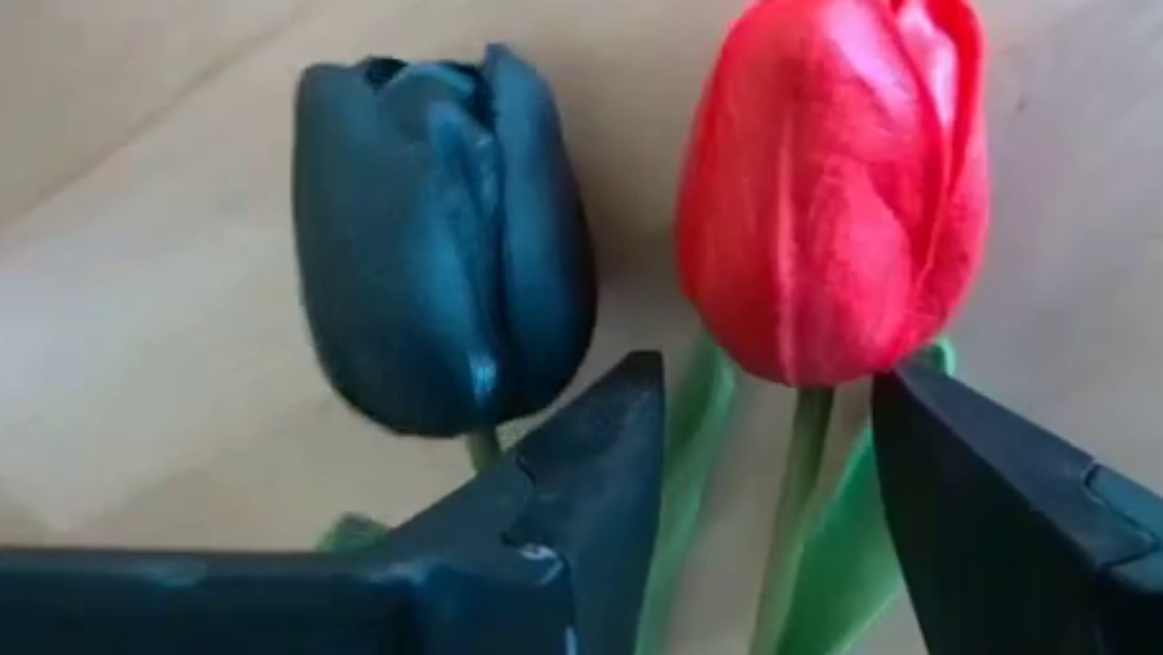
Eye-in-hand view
Question: Does the red tulip located at <833, 204> sit sideways between the near-black tulip located at <440, 219> and the image's right edge?
Answer: yes

Question: Suppose an object were set at the exact midpoint of the near-black tulip located at <440, 219> and the red tulip located at <833, 204>. Would it show up left of the near-black tulip located at <440, 219> in the image?
Answer: no

